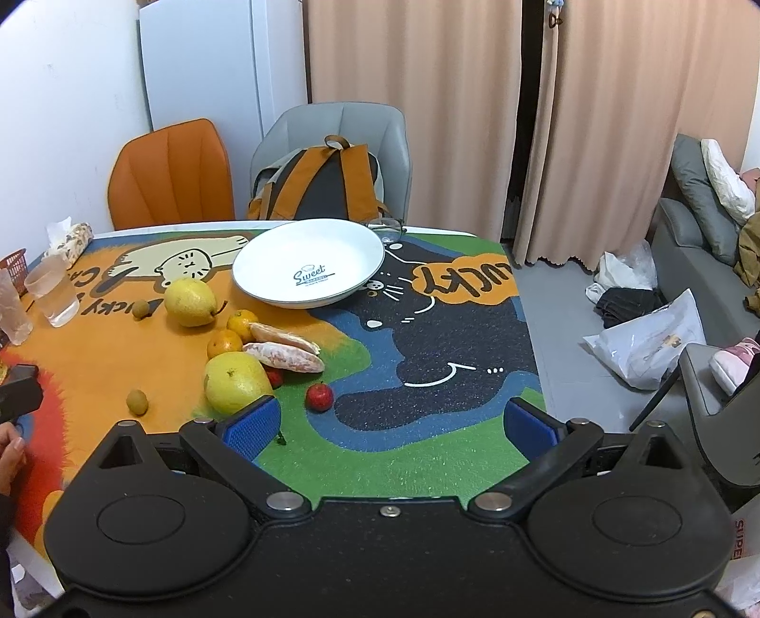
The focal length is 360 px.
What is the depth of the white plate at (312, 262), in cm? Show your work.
Physical size ~ 20.4 cm
Edges: (233, 274), (384, 253)
Apparent size = sqrt((384 - 233)**2 + (274 - 253)**2) = 152 px
Depth = focal length * physical size / apparent size = 360 * 20.4 / 152 = 48.3 cm
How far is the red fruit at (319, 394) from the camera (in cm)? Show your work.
Physical size ~ 2.8 cm
Edges: (319, 383), (319, 412)
Apparent size = 412 - 383 = 29 px
Depth = focal length * physical size / apparent size = 360 * 2.8 / 29 = 34.8 cm
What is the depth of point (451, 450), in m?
0.297
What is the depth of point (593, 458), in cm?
7.5
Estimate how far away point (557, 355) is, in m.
1.369
